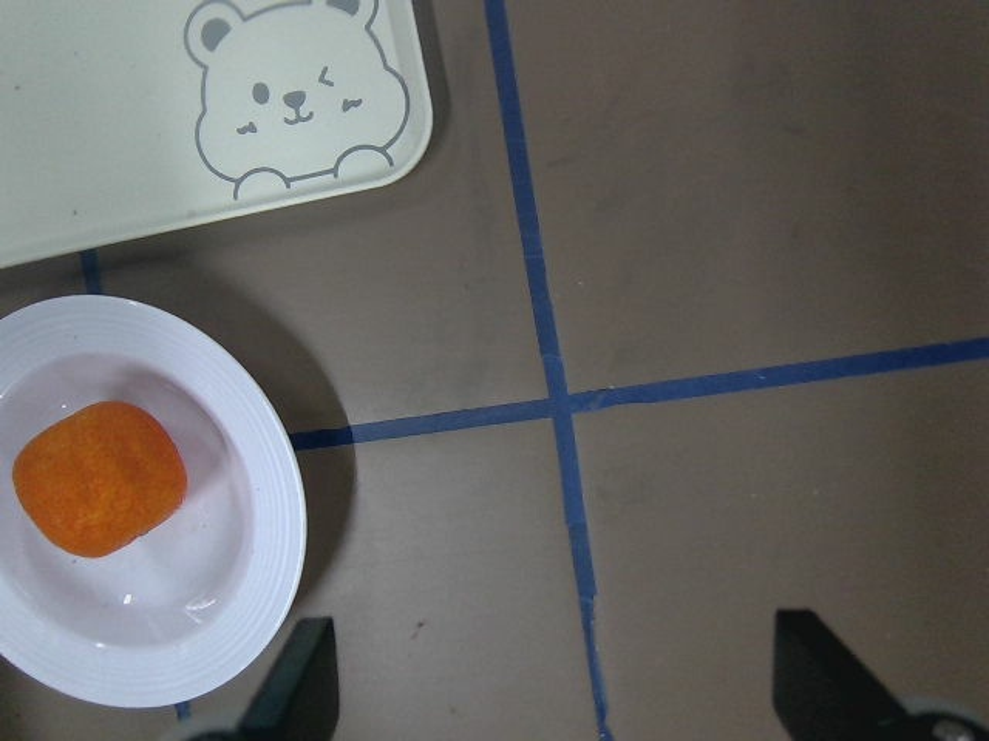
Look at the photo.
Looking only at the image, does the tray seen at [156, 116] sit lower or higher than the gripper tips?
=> Higher
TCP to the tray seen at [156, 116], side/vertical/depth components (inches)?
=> 7.5 inches to the left, then 6.5 inches up, then 9.3 inches forward
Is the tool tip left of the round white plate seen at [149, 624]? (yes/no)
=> No
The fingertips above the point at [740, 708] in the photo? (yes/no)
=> Yes
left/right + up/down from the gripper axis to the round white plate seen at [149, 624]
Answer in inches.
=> 8.2 inches to the left, then 4.4 inches down
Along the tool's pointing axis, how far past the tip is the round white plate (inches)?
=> 9.1 inches
